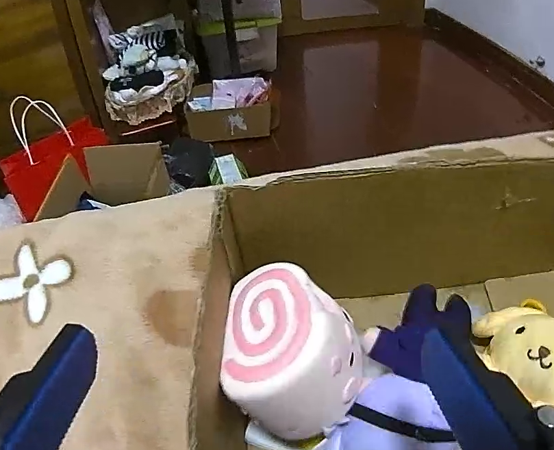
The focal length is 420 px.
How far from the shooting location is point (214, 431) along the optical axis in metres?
0.145

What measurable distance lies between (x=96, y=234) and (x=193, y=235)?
9.0 cm

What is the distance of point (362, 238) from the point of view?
238mm

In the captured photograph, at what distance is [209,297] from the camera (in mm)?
168

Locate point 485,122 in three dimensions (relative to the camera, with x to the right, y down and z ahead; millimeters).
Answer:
(715, -344, 1289)

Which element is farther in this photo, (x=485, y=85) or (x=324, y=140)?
(x=485, y=85)

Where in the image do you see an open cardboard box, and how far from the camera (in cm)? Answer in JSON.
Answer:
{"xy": [402, 203], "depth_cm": 22.1}

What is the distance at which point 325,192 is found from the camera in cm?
21.5

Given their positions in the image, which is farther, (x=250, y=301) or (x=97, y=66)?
(x=97, y=66)

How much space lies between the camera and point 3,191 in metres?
1.114

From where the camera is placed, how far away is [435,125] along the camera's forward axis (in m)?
1.277

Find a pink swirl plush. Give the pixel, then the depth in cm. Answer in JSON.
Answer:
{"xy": [292, 353], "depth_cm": 16.1}

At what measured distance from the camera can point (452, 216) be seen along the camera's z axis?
22.9 cm

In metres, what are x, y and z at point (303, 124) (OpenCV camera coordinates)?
(0.084, -0.313, 1.293)

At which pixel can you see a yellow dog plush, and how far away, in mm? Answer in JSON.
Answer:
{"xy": [552, 360], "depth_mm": 171}

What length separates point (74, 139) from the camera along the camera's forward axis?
0.762 m

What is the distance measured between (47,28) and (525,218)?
1.256 meters

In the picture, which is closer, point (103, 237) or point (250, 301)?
point (250, 301)

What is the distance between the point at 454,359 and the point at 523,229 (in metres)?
0.190

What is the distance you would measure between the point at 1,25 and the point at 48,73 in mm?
227

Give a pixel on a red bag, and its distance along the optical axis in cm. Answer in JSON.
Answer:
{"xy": [46, 168], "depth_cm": 70.5}
